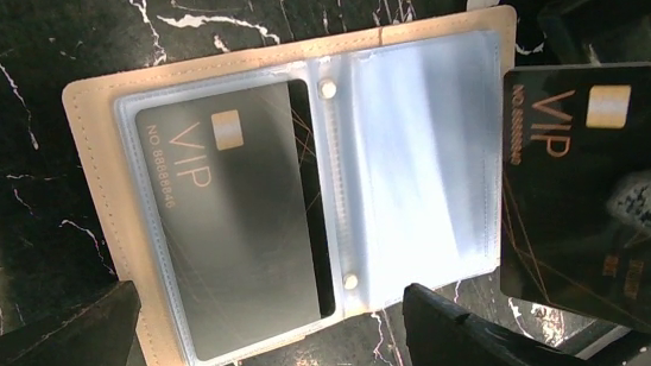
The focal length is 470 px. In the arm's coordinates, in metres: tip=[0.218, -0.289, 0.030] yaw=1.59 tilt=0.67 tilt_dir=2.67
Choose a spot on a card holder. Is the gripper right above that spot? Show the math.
Card holder: at (406, 127)
Spot straight below the gripper: (255, 280)
Gap right in the image ~ 0.056 m
Gap up in the image ~ 0.051 m
Image right, in the arm's axes = (cos(yaw), sin(yaw)) = (cos(1.59), sin(1.59)) = (-0.019, 1.000)
Image up, in the arm's axes = (-sin(yaw), cos(yaw)) = (-1.000, -0.019)
Move = gap right * image right + gap up * image up = 0.056 * (-0.019, 1.000) + 0.051 * (-1.000, -0.019) = (-0.052, 0.055) m
New position = tip + move = (0.218, -0.289) + (-0.052, 0.055) = (0.166, -0.234) m
Length of the move = sqrt((-0.052)**2 + 0.055**2) = 0.076 m
Lined up (within 0.02 m)? 0.076 >= 0.02, so no
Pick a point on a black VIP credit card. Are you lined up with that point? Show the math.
Black VIP credit card: at (575, 252)
Spot straight below the gripper: (255, 280)
Gap right in the image ~ 0.091 m
Gap up in the image ~ 0.015 m
Image right, in the arm's axes = (cos(yaw), sin(yaw)) = (cos(1.59), sin(1.59)) = (-0.019, 1.000)
Image up, in the arm's axes = (-sin(yaw), cos(yaw)) = (-1.000, -0.019)
Move = gap right * image right + gap up * image up = 0.091 * (-0.019, 1.000) + 0.015 * (-1.000, -0.019) = (-0.017, 0.091) m
New position = tip + move = (0.218, -0.289) + (-0.017, 0.091) = (0.201, -0.198) m
Length of the move = sqrt((-0.017)**2 + 0.091**2) = 0.093 m
Lined up (within 0.02 m)? 0.093 >= 0.02, so no
